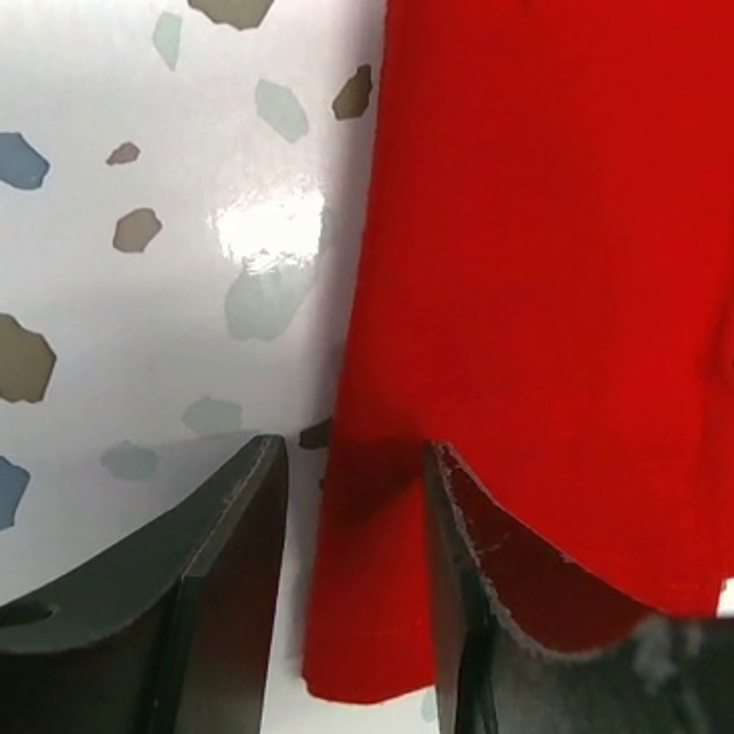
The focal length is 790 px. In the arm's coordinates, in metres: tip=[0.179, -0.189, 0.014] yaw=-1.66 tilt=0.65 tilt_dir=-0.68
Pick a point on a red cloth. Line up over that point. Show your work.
Red cloth: pixel (692, 267)
Where the gripper would land: (341, 441)
Offset right in the image ≈ 0.086 m
Offset up in the image ≈ 0.027 m
Image right, in the arm's axes = (cos(yaw), sin(yaw)) = (cos(-1.66), sin(-1.66)) = (-0.089, -0.996)
Image up, in the arm's axes = (-sin(yaw), cos(yaw)) = (0.996, -0.089)
Move = offset right · image right + offset up · image up = 0.086 · (-0.089, -0.996) + 0.027 · (0.996, -0.089) = (0.019, -0.088) m
Target = tip + move = (0.179, -0.189) + (0.019, -0.088) = (0.198, -0.277) m
Length of the move = √(0.019² + (-0.088)²) = 0.090 m
Already lined up (within 0.02 m)? 0.090 ≥ 0.02, so no
